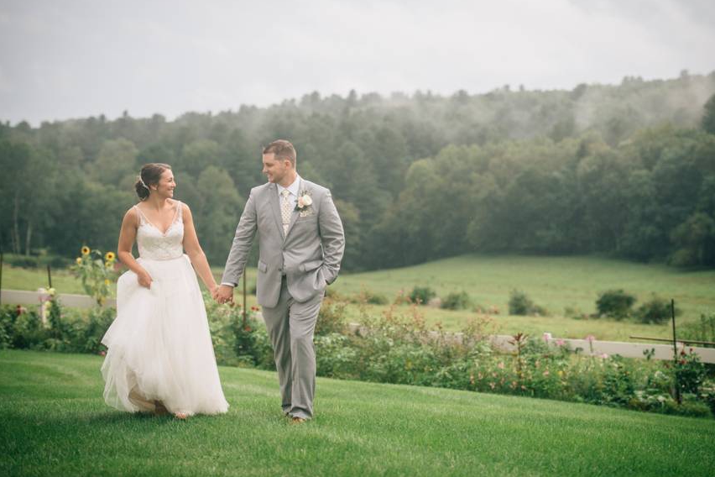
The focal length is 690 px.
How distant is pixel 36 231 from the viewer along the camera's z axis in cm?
7129

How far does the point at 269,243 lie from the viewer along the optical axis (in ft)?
20.3

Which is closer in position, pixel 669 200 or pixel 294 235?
pixel 294 235

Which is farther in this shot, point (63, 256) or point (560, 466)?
point (63, 256)

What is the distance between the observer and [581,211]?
72.0 meters

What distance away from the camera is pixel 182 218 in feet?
21.2

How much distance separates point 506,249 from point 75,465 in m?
74.6

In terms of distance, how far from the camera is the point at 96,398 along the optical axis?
771 centimetres

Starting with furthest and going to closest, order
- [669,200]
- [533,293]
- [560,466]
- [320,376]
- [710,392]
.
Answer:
[669,200]
[533,293]
[320,376]
[710,392]
[560,466]

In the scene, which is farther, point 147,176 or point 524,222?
point 524,222

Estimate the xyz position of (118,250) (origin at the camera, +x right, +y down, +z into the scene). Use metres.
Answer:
(-2.11, 0.11, 6.12)

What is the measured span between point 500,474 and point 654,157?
71.7 m

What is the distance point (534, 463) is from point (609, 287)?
167 feet

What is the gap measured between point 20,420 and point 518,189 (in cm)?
7396

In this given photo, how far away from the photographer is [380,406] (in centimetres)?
733

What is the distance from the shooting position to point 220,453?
488 cm

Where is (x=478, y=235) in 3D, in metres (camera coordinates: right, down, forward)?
(13.86, -0.33, 78.20)

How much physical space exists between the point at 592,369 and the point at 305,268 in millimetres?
6208

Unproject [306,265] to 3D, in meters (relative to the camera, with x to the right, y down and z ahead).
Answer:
(-0.45, 0.24, 6.08)

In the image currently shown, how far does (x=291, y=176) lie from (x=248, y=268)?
60.5 meters

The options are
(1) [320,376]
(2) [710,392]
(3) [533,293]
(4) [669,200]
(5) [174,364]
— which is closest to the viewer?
(5) [174,364]

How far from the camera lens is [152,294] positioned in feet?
20.0

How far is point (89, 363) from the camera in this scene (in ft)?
37.8
